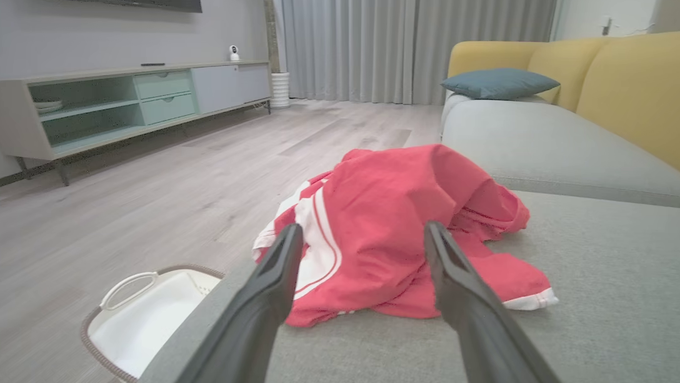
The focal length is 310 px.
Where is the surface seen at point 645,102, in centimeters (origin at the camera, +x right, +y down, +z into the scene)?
(96.2, -28.4, 87.3)

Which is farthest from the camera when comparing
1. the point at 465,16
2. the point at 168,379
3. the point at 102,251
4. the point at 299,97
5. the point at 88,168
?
the point at 299,97

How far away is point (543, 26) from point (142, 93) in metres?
3.61

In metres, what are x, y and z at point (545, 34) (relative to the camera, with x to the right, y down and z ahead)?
(2.114, -1.629, 3.013)

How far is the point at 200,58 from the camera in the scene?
8.810ft

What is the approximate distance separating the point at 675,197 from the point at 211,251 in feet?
3.96

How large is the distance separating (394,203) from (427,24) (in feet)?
12.29

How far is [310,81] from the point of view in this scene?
404.2 centimetres

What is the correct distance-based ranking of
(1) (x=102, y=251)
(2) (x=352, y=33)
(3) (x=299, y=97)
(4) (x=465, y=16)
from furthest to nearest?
(3) (x=299, y=97), (2) (x=352, y=33), (4) (x=465, y=16), (1) (x=102, y=251)

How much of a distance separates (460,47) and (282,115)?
5.794 feet

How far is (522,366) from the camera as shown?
0.174ft

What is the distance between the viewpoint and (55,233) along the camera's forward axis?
1.15 m

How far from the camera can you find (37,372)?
627 millimetres

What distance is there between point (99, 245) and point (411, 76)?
11.172 feet

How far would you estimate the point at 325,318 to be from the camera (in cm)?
26.3

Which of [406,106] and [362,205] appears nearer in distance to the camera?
[362,205]

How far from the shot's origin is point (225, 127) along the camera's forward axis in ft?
8.67

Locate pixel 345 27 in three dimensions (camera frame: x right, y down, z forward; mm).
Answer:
(67, -1935, 3664)

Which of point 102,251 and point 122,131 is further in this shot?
point 122,131

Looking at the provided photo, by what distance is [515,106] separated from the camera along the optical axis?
4.250 ft

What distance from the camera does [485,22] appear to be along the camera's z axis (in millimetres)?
3173

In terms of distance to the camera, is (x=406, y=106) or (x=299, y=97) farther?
(x=299, y=97)

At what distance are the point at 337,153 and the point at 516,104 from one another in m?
1.01
